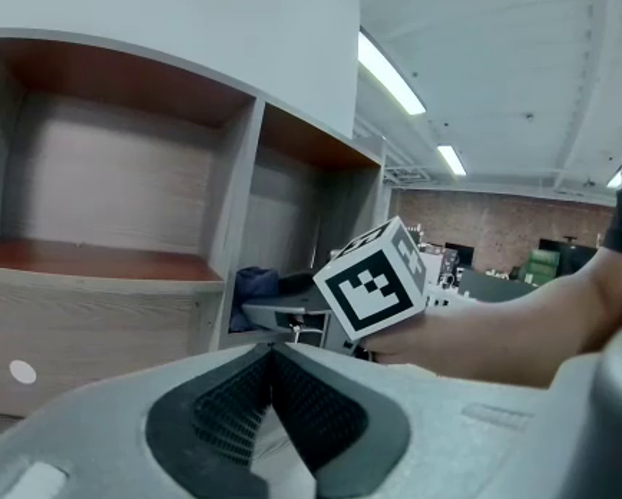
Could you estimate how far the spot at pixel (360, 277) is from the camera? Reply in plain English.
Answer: The distance from the camera to the spot at pixel (360, 277) is 16.6 centimetres.
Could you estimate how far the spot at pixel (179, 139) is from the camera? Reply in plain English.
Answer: The distance from the camera to the spot at pixel (179, 139) is 25.6 centimetres.
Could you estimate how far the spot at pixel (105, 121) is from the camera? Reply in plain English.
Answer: The distance from the camera to the spot at pixel (105, 121) is 18.1 centimetres.
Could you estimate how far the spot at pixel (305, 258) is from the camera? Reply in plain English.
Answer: The distance from the camera to the spot at pixel (305, 258) is 47.8 centimetres.
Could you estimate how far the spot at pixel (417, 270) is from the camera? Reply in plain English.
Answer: The distance from the camera to the spot at pixel (417, 270) is 17.6 centimetres.
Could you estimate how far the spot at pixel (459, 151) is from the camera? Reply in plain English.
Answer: The distance from the camera to the spot at pixel (459, 151) is 341.5 centimetres.
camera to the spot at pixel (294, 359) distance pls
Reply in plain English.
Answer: Along the camera's viewing axis, the spot at pixel (294, 359) is 9.5 centimetres out.
